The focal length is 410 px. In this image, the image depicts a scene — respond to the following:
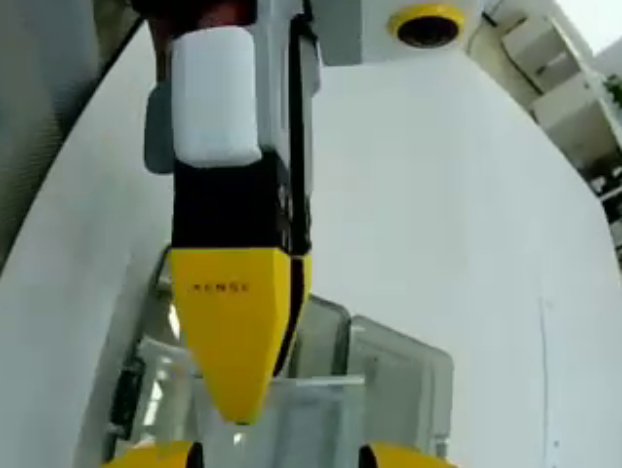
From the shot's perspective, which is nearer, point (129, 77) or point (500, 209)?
point (129, 77)

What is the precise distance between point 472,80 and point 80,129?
66.2 cm

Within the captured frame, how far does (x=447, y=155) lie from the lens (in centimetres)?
49.3

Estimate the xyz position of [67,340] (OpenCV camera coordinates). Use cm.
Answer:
(-13.0, 5.5, 18.8)

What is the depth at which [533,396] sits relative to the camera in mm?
419

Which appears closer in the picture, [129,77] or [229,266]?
[229,266]

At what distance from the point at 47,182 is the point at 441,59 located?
623mm

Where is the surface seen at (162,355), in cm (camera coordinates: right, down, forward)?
(-6.6, 5.4, 17.1)

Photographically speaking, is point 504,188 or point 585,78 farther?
point 585,78

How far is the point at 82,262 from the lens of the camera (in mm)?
209

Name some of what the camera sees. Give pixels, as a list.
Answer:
- clear divider [287,459]

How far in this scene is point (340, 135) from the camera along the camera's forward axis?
0.381 meters

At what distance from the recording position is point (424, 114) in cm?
50.1

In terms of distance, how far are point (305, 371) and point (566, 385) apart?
459 mm

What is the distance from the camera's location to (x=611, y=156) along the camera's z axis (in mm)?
3224

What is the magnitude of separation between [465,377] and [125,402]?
308 millimetres

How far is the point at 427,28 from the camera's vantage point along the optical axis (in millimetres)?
125

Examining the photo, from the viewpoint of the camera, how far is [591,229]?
2.752 ft
